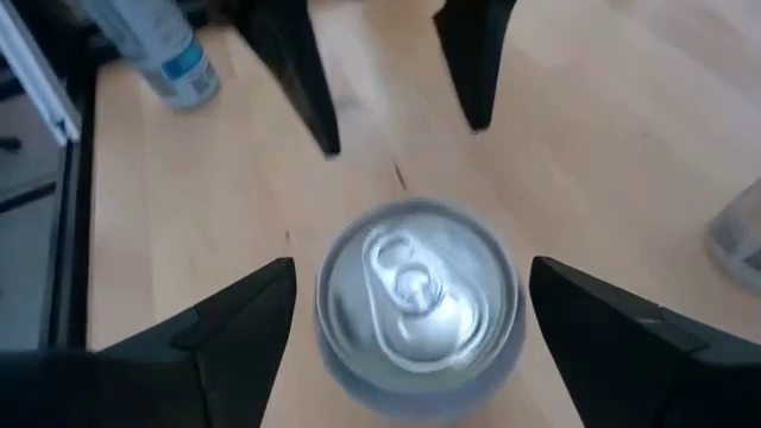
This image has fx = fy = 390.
finger-to-can seen at (421, 302) gap: 0.4 inches
